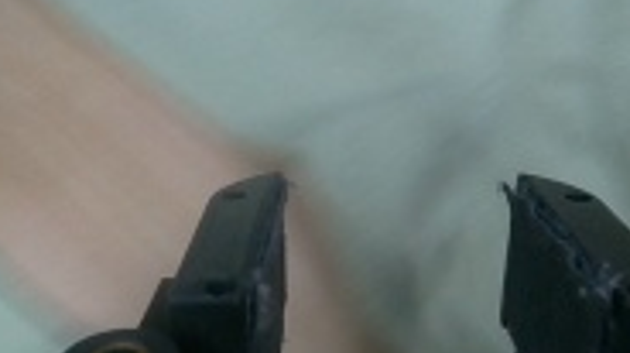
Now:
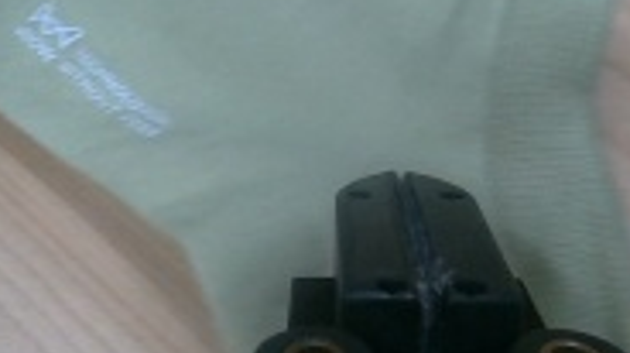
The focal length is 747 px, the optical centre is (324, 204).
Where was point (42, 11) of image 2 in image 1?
moved
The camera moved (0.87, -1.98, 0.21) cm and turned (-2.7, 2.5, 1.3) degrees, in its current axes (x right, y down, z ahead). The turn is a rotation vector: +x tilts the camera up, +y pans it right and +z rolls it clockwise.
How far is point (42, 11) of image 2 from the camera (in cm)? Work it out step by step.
Match in image 1: it moved, so can't triangulate
Depth by eye ≈ 15.9 cm
